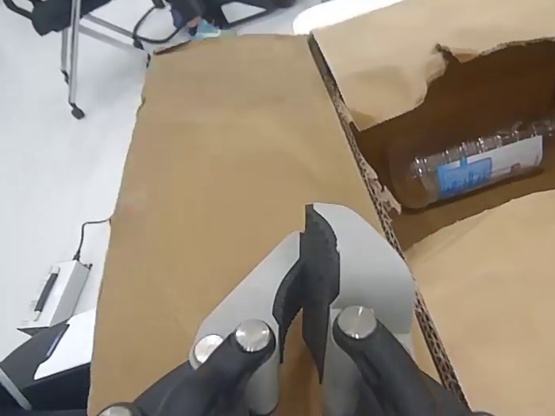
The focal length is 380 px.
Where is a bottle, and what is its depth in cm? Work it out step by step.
Position in the image: (499, 157)
Opposite edges: (491, 135), (504, 181)
Size in the image = √((504 - 491)² + (181 - 135)²) = 48 px
Actual size ≈ 4.4 cm
Depth = focal length × actual size / size in the image = 380 × 4.4 / 48 = 34.8 cm
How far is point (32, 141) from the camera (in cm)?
193.2
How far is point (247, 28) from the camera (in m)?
2.054
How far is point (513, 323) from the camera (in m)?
0.134
